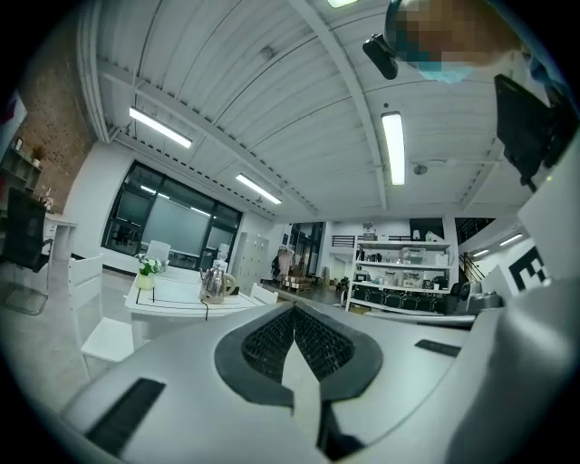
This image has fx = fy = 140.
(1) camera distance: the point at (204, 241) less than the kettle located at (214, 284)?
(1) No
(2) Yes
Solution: (1)
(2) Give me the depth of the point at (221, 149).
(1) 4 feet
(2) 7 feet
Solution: (2)
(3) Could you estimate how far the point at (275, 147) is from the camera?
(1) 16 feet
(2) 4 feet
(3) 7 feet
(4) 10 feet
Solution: (3)
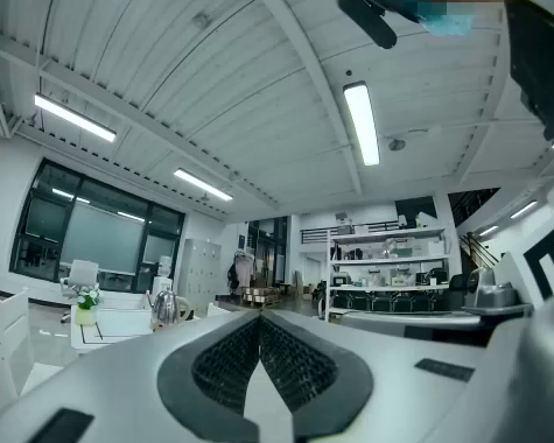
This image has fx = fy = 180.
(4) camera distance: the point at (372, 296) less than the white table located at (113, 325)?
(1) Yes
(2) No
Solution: (2)
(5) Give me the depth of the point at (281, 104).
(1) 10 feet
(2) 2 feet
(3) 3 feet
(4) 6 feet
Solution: (4)
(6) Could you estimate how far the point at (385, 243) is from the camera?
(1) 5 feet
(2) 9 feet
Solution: (2)
